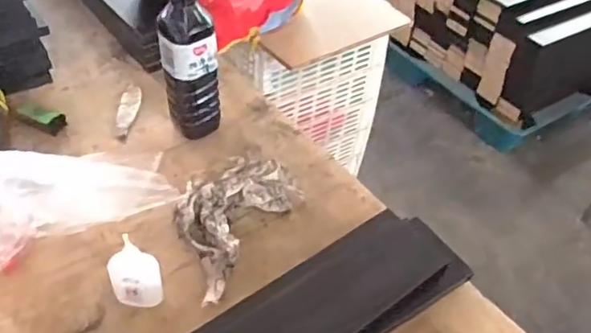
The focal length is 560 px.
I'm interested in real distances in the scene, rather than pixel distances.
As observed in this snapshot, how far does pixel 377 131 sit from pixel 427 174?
199mm

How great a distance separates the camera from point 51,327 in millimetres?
546

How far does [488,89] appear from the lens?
1.84 m

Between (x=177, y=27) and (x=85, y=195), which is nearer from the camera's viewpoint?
(x=85, y=195)

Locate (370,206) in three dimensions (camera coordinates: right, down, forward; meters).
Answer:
(0.090, 0.048, 0.672)

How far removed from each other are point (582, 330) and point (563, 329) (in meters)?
0.05

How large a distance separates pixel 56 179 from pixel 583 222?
159.0 centimetres

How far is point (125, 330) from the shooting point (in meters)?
0.54

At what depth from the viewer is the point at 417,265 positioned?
584 millimetres

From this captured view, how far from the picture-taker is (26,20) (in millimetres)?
744

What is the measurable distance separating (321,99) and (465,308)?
2.738 ft

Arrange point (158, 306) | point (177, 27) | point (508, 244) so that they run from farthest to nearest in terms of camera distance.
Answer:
point (508, 244), point (177, 27), point (158, 306)

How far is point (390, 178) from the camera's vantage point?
66.51 inches

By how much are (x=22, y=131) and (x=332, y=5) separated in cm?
90.4

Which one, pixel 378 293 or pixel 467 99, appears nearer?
pixel 378 293

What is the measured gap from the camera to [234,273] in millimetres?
581

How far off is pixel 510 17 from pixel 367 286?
1.40 metres

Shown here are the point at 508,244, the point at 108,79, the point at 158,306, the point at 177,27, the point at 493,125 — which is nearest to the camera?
the point at 158,306

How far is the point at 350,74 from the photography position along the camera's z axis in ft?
4.46

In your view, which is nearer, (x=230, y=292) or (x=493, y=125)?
(x=230, y=292)

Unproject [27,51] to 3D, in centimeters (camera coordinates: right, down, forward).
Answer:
(-36.3, -15.6, 75.9)

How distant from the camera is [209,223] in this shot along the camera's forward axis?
57.2 centimetres

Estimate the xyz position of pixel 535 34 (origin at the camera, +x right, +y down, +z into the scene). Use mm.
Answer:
(723, -397, 1684)
